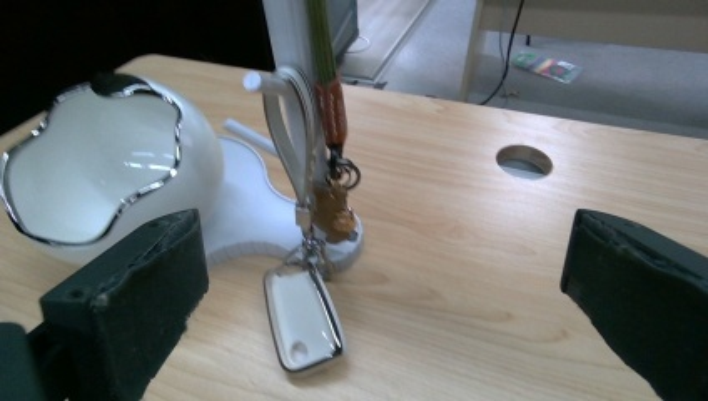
Query: Point to the key fob, then give the depth in millimeters. Return JSON.
Result: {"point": [303, 318], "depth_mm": 218}
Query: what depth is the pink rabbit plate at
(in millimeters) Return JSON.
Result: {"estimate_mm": null}
